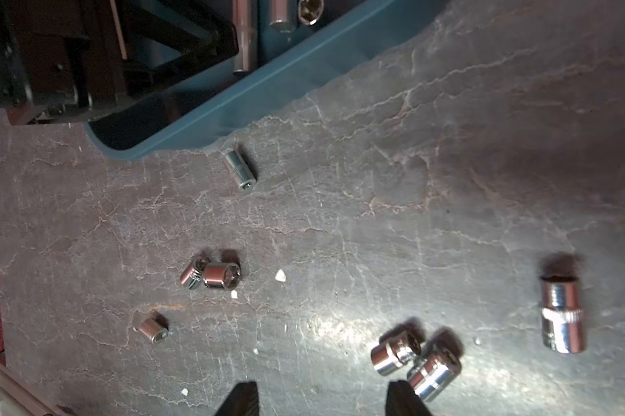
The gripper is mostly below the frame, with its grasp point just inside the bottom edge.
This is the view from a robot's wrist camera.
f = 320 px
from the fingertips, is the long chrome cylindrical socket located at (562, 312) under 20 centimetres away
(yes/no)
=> Yes.
